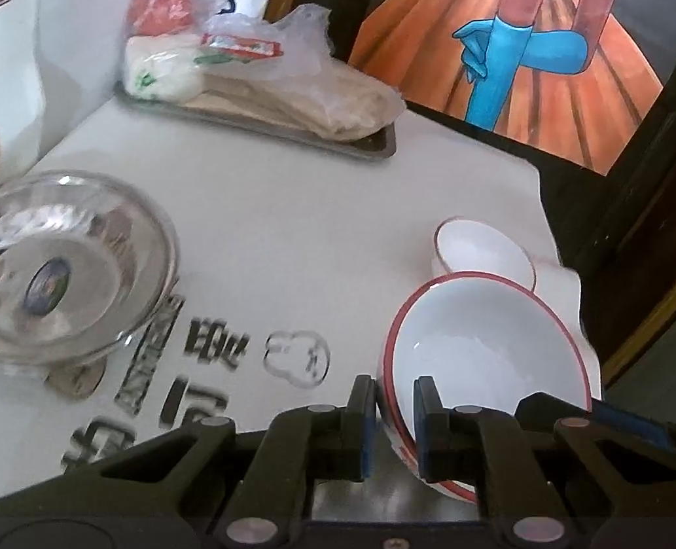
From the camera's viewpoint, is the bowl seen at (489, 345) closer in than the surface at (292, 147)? yes
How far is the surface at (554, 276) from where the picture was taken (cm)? Around 43.5cm.
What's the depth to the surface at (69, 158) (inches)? That's 14.4in.
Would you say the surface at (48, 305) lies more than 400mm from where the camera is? no
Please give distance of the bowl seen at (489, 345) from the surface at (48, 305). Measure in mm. Straight line: 246mm.
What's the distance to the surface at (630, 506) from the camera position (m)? The surface at (630, 506) sits about 0.056m away.
